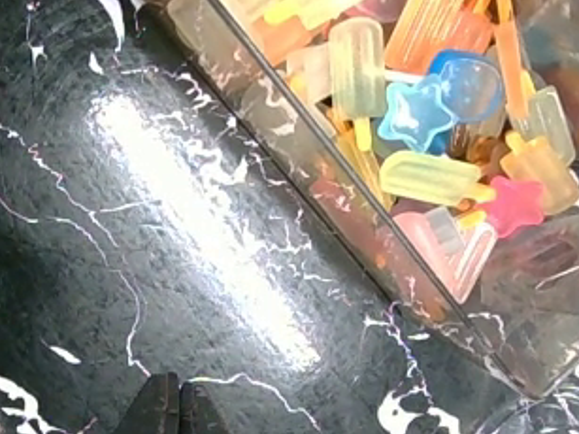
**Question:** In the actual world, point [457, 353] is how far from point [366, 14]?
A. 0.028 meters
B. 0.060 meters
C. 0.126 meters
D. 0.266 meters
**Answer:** C

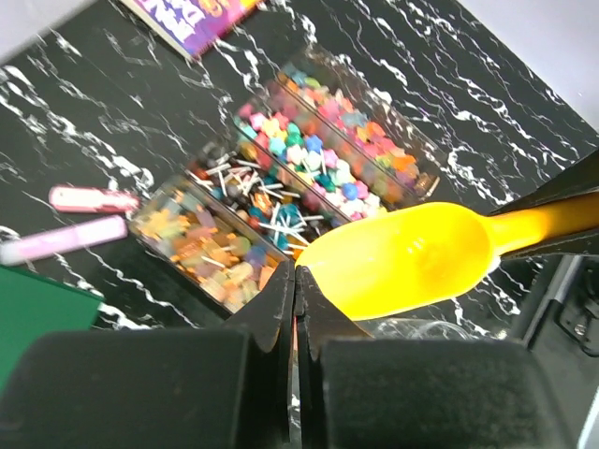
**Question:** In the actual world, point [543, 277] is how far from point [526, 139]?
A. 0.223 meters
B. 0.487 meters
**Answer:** A

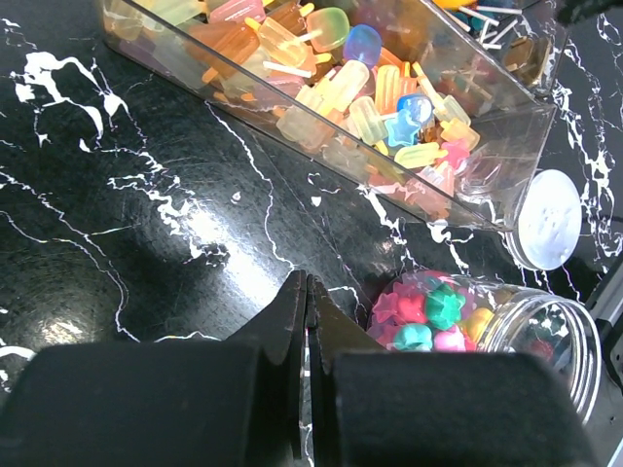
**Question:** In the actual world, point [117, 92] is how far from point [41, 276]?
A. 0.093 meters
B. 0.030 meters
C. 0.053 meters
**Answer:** A

